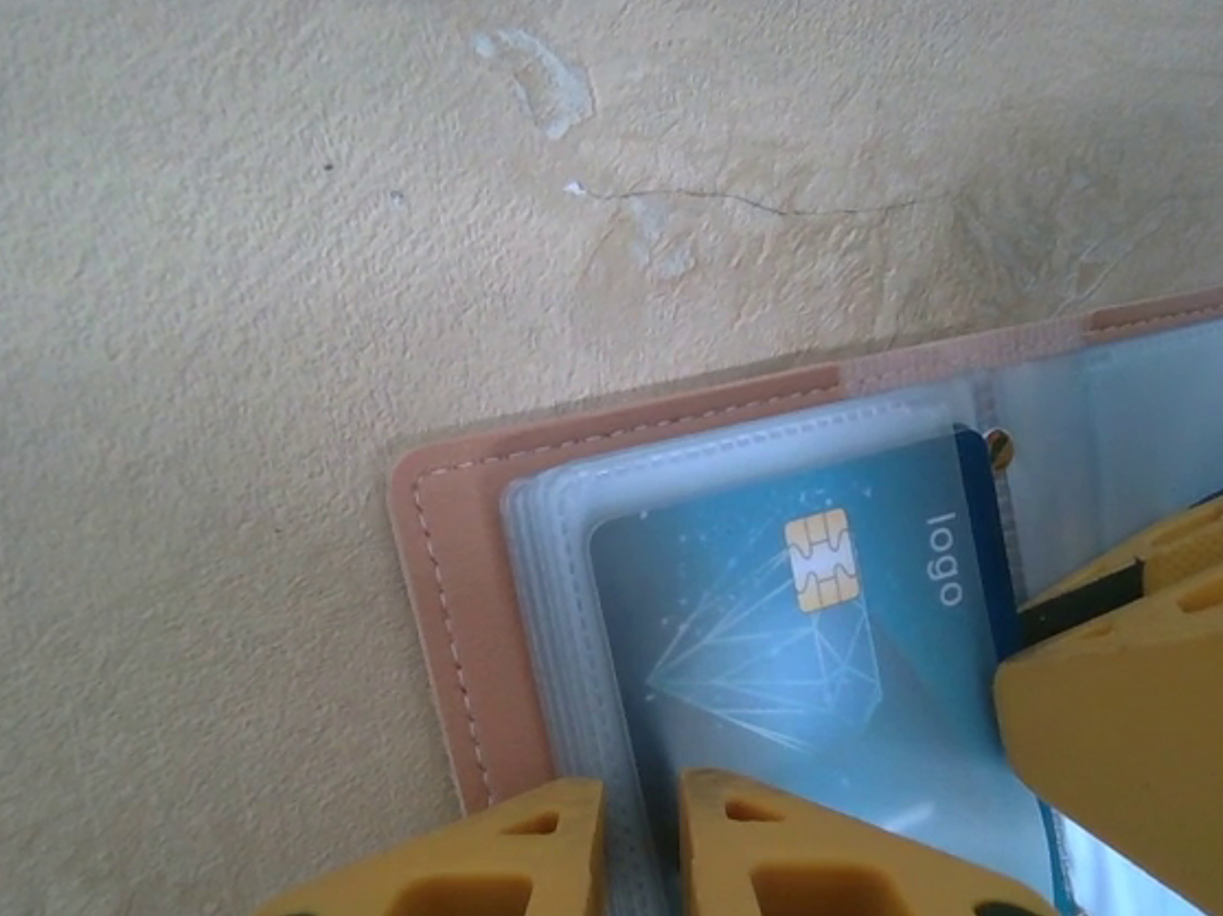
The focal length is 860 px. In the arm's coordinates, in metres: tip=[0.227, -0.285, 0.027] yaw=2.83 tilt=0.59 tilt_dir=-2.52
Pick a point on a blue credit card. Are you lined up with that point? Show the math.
Blue credit card: at (792, 636)
Going straight down, the gripper lands at: (632, 807)
Gap right in the image ≈ 0.019 m
Gap up in the image ≈ 0.018 m
Image right, in the arm's axes = (cos(yaw), sin(yaw)) = (cos(2.83), sin(2.83)) = (-0.952, 0.307)
Image up, in the arm's axes = (-sin(yaw), cos(yaw)) = (-0.307, -0.952)
Move = gap right × image right + gap up × image up = 0.019 × (-0.952, 0.307) + 0.018 × (-0.307, -0.952) = (-0.024, -0.011) m
Goal = tip + move = (0.227, -0.285) + (-0.024, -0.011) = (0.203, -0.296) m
Length of the move = √((-0.024)² + (-0.011)²) = 0.026 m
Lined up (within 0.02 m)? 0.026 ≥ 0.02, so no
